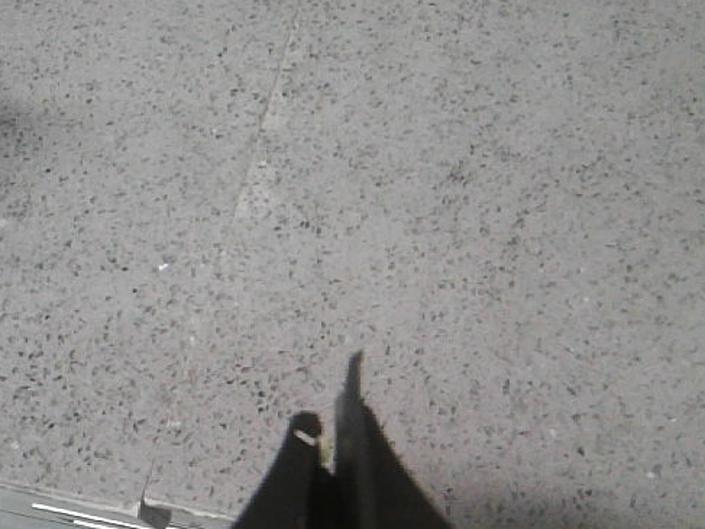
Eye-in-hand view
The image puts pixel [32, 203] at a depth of 28.3 centimetres.
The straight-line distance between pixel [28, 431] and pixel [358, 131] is 17.0 centimetres.
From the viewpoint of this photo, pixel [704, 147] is 29.2 centimetres away.
